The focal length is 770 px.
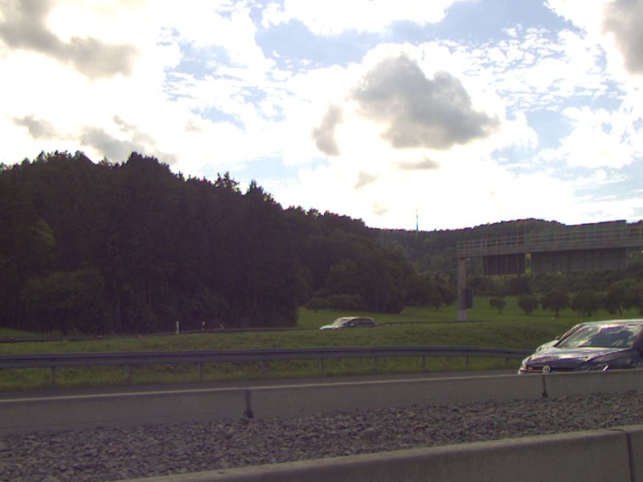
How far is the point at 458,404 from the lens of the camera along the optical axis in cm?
651

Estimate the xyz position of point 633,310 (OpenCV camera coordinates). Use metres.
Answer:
(19.62, 4.34, 52.23)

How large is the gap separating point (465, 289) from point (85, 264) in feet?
127

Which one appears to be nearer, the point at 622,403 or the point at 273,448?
the point at 273,448

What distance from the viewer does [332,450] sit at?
444cm

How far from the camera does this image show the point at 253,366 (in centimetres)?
2106

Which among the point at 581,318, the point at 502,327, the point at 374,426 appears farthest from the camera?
the point at 581,318

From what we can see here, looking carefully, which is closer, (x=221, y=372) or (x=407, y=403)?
(x=407, y=403)

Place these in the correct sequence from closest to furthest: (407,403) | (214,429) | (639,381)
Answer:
(214,429)
(407,403)
(639,381)

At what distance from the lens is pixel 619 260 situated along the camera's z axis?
69.9 metres

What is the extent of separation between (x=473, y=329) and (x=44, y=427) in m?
30.6

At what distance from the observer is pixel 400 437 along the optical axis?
16.1 ft

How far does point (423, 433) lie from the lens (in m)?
5.08

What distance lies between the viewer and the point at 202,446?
4.34 m

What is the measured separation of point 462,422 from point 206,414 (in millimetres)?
1844

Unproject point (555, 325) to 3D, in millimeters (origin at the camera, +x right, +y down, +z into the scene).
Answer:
(11282, 4032, 39515)

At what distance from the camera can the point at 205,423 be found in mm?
5113

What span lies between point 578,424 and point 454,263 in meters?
75.7

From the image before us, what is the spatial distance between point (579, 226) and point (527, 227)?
512 cm

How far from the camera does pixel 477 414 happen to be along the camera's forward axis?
5.71 m

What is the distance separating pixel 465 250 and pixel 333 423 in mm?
75470

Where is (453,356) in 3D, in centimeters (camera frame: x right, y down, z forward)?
(484, 420, 2965)
